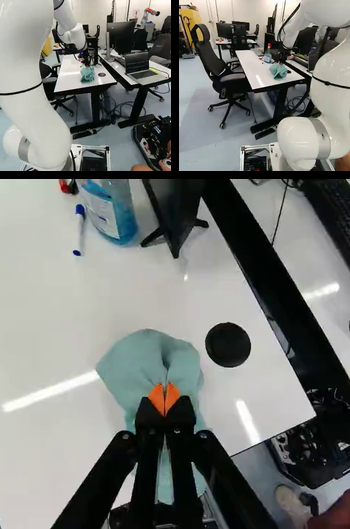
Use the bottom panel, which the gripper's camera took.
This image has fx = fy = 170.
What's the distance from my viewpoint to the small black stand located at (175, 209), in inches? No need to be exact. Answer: About 10in from the camera.
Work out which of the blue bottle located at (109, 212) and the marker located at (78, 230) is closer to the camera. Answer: Should be the blue bottle.
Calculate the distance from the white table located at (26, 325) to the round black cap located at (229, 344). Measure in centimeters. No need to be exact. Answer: It comes to 40cm.
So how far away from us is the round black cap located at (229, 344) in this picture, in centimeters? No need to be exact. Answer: It's about 35cm away.
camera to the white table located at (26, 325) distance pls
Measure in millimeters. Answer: Maybe 327mm.
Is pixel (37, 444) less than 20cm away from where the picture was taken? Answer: no
